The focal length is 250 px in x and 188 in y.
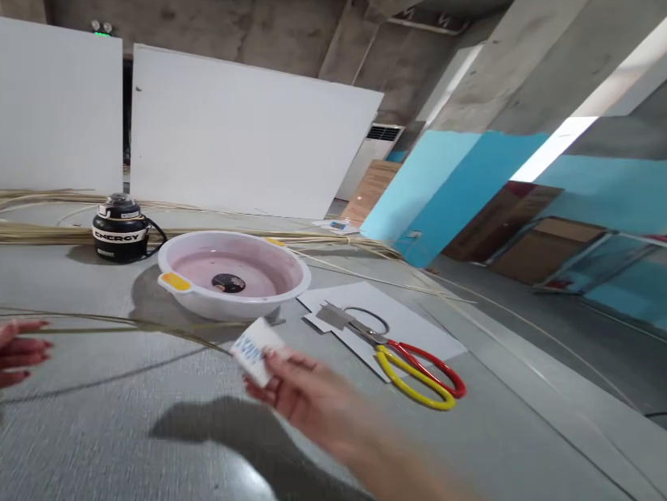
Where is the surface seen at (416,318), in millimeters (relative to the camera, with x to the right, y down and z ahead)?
(154, 188, 681)

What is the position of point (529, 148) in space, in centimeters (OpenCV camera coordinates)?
(139.7, -107.7, 277.6)

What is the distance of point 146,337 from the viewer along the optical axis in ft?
1.041

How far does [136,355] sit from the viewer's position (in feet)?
0.945

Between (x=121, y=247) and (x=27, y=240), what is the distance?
0.842 feet

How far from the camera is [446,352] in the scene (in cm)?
62.0

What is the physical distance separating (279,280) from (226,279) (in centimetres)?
11.3

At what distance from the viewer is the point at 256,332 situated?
0.243 m

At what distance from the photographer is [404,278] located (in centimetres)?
87.0

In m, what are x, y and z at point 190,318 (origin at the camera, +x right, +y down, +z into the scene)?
(-0.226, 0.156, 0.385)

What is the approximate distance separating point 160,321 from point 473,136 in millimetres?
2808

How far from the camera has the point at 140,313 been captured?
34.7cm

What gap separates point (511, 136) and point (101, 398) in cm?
311.0

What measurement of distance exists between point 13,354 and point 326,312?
0.485 meters

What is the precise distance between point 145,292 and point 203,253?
0.594ft

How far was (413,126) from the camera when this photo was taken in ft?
23.012

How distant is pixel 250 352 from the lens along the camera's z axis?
0.763 feet

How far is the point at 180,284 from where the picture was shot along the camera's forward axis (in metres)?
0.322
